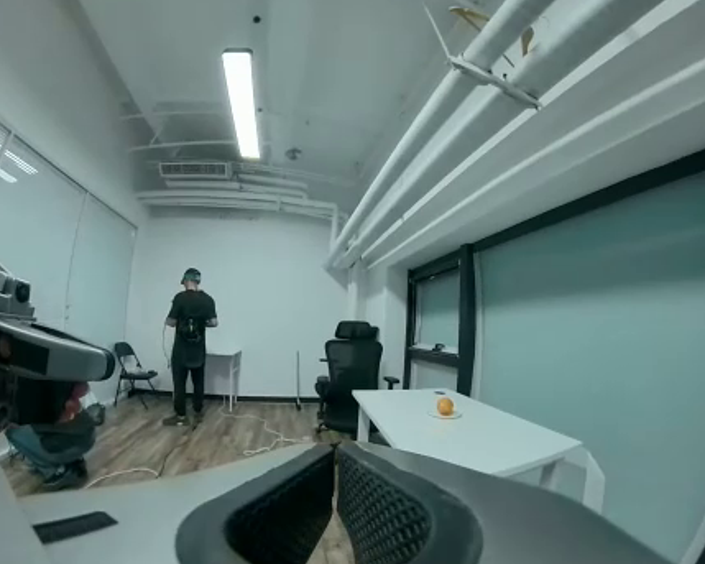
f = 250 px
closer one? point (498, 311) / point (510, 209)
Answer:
From the camera's viewpoint, the closer of point (498, 311) and point (510, 209) is point (510, 209).
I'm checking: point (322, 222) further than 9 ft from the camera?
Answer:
yes
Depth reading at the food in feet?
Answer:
The distance between the camera and the food comes out to 3.1 ft.
